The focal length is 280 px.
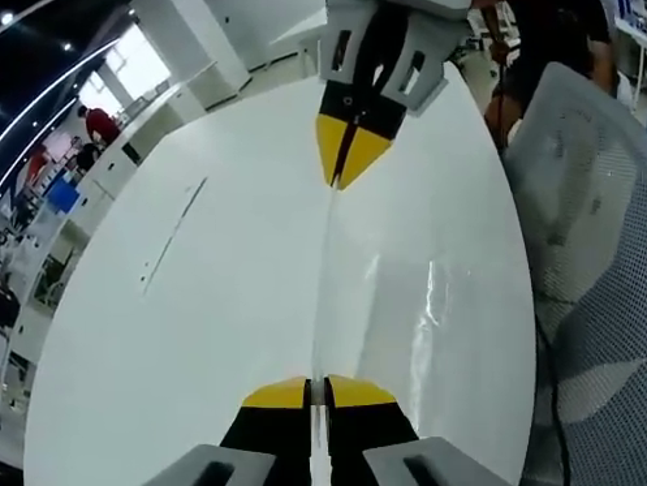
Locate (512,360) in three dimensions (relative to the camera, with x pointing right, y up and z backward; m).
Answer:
(0.170, -0.102, -0.187)

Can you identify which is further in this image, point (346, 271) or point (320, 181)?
point (320, 181)

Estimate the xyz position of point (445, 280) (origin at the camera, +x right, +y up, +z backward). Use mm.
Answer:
(125, -37, -260)

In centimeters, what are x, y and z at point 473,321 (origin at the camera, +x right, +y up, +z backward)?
(14.2, -7.2, -22.5)

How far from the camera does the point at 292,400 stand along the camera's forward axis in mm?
85

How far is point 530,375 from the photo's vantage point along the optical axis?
17.0 centimetres

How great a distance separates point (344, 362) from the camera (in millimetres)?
248

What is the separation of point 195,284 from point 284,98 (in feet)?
1.957

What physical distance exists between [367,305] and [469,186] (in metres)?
0.201

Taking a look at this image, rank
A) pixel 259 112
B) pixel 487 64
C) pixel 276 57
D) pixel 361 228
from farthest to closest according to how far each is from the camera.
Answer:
pixel 276 57, pixel 487 64, pixel 259 112, pixel 361 228

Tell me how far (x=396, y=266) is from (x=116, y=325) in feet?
1.697

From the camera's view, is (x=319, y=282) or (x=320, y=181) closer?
(x=319, y=282)

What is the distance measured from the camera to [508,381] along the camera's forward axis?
0.178 metres

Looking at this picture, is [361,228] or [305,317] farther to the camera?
[361,228]

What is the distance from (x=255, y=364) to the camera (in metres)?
0.280

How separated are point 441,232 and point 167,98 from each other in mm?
2939

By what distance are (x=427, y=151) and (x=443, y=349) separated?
288mm

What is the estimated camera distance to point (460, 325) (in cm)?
22.8

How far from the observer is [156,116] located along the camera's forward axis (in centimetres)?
224.2

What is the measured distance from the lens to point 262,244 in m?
0.387

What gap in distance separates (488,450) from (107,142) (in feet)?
12.914

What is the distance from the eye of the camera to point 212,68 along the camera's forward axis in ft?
9.951

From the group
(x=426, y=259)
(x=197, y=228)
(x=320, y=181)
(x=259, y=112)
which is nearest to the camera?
(x=426, y=259)
